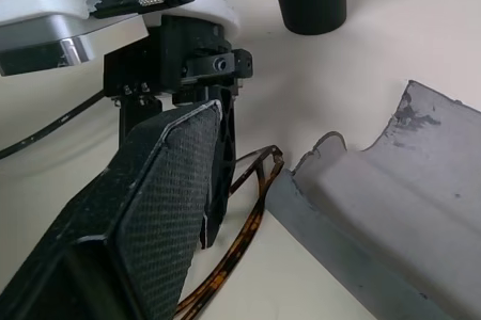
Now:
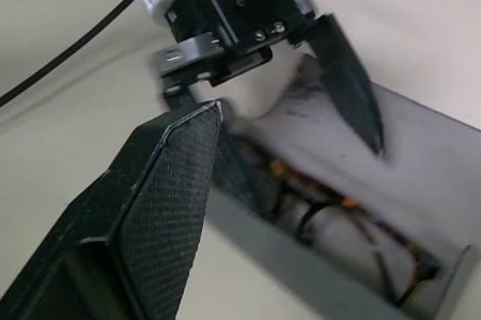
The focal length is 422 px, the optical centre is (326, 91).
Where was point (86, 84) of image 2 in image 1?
hidden
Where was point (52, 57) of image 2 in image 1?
hidden
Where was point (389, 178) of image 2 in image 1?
out of view
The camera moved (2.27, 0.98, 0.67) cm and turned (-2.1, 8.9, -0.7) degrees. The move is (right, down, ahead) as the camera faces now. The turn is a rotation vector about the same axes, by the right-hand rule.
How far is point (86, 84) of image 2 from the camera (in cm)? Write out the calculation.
Match in image 1: hidden, so can't triangulate
Depth ≈ 28.7 cm
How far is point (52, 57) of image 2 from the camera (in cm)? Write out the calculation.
Match in image 1: hidden, so can't triangulate
Depth ≈ 31.0 cm
